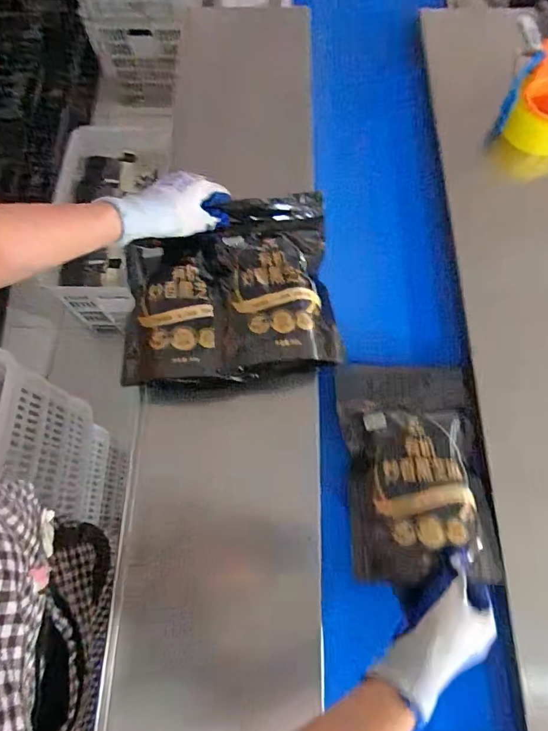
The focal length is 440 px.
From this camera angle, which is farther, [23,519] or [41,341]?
[41,341]

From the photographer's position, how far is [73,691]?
44.8 cm

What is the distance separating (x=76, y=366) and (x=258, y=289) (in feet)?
3.718

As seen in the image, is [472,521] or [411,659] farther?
[472,521]

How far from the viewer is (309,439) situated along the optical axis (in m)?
0.894

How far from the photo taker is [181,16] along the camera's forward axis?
145.4cm

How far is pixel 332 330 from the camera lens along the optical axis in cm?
55.2

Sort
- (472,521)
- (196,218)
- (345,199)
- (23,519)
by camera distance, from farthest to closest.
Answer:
(345,199)
(196,218)
(472,521)
(23,519)

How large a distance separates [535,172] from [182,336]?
2.057 ft

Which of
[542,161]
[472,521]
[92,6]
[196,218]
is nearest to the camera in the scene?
[472,521]

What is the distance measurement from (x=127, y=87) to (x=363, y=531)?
1.830m

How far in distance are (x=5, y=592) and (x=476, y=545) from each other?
1.408 ft

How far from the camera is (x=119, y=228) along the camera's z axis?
49.1cm

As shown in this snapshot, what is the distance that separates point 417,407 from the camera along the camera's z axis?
557 mm

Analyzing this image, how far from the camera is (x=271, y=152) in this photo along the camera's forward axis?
78.42 inches

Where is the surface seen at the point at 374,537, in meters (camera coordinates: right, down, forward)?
(0.110, 0.188, 0.469)

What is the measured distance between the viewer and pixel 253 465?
0.904 metres

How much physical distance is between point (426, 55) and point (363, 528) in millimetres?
881

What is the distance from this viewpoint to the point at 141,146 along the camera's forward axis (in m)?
1.410

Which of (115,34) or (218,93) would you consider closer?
(115,34)

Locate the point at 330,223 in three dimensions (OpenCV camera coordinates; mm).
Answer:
(149, -371, 1146)

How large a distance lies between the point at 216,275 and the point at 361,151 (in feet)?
2.235

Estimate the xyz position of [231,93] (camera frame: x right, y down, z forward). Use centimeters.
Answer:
(-16.2, -105.8, 172.1)
